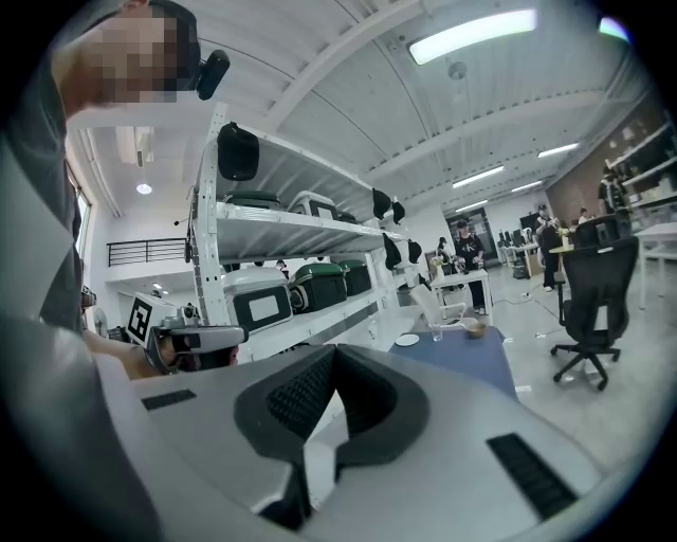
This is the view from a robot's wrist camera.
- Estimate the camera's range to the plate at pixel (407,340).
1: 0.46 meters
2: 0.22 meters
3: 0.95 meters
4: 1.97 meters
- 3
- What's the distance from my viewpoint to the cloth at pixel (470,361)?
1: 0.26 meters
2: 0.53 meters
- 2
- the depth at point (367,159)?
1: 3.59 meters
2: 1.50 meters
3: 2.32 meters
- 3
- Camera distance of point (225,275)?
1: 0.26 meters
2: 0.54 meters
3: 0.38 meters
- 2
